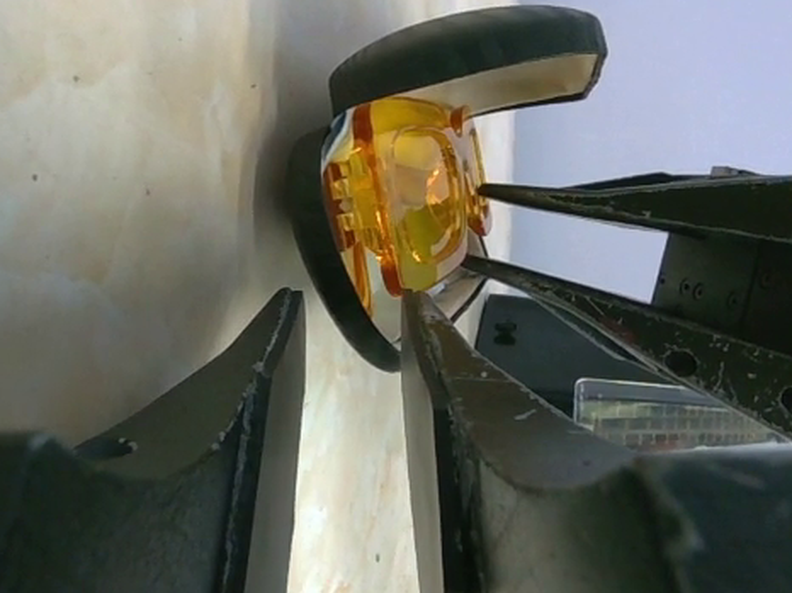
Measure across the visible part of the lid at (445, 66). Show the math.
Physical size ≈ 6.2 cm
Edges: (328, 82), (606, 45)
Size in the image = √((606 - 328)² + (82 - 45)²) = 280 px
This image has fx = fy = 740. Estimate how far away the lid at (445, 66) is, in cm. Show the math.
Distance from the camera = focal length × physical size / size in the image = 740 × 6.2 / 280 = 16.4 cm
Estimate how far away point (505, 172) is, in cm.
65.7
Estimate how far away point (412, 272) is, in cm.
17.0
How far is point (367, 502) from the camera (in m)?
0.257
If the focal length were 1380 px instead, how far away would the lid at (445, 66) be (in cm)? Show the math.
Distance from the camera = focal length × physical size / size in the image = 1380 × 6.2 / 280 = 30.6 cm
